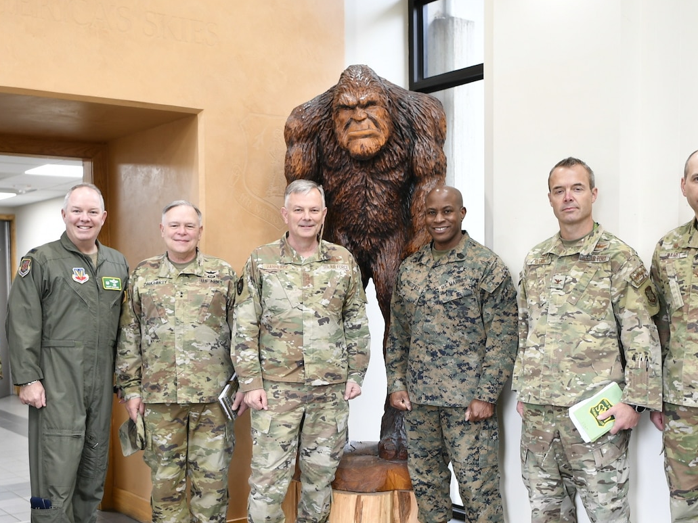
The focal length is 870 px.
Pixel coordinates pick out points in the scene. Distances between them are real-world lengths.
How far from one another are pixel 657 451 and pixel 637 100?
139cm

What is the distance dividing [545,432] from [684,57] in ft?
5.30

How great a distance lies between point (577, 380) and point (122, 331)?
6.46ft

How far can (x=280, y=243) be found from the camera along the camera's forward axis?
3.90m

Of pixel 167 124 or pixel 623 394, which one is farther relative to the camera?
pixel 167 124

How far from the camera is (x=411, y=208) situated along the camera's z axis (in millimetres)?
4230

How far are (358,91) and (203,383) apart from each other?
1524 mm

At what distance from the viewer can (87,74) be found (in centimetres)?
414

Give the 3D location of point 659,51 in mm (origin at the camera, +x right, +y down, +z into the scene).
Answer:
(1224, -827, 3592)

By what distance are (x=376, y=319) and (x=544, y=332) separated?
7.91ft

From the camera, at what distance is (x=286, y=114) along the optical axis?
15.8ft

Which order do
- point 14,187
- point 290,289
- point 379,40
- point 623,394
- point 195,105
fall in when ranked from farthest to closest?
1. point 14,187
2. point 379,40
3. point 195,105
4. point 290,289
5. point 623,394

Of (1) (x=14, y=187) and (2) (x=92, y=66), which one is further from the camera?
(1) (x=14, y=187)

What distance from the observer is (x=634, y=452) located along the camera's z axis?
3479 millimetres

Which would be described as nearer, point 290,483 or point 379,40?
point 290,483

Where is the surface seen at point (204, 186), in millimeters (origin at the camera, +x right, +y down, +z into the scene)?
(-751, -385, 4489)

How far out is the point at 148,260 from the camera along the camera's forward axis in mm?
3892

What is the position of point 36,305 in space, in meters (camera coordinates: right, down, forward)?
(-1.35, 0.19, 3.67)

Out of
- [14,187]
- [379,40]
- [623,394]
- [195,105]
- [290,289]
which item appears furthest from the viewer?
[14,187]

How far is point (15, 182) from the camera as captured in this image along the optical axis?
9007 millimetres

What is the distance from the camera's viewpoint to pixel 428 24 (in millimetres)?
5783

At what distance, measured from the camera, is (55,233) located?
10330 millimetres

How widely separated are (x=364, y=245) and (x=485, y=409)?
1080mm
